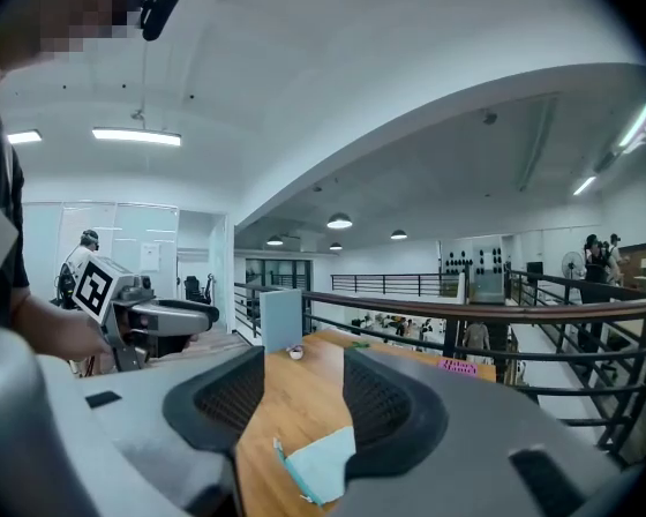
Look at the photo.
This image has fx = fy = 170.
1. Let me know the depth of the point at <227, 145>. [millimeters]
2636 millimeters
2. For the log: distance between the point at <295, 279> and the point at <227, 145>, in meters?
5.26 meters
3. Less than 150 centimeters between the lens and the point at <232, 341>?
No
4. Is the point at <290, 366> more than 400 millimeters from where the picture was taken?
Yes
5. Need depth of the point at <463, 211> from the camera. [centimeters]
461 centimeters
